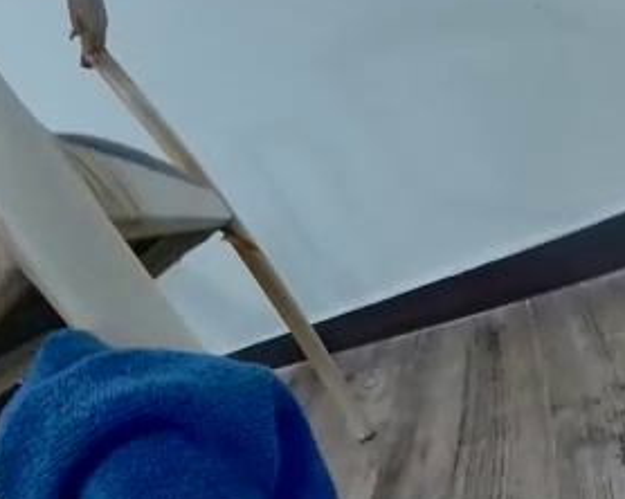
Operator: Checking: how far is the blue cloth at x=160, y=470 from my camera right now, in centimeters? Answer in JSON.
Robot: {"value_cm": 6.3}
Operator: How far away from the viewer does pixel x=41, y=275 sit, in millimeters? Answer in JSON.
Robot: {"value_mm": 83}
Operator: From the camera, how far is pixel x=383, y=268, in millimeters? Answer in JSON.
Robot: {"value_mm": 683}
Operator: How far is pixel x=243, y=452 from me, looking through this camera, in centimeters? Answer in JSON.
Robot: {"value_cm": 7.7}
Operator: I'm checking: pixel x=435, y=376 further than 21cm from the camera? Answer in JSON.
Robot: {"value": true}
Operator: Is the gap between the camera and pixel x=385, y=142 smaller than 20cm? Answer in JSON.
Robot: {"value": false}
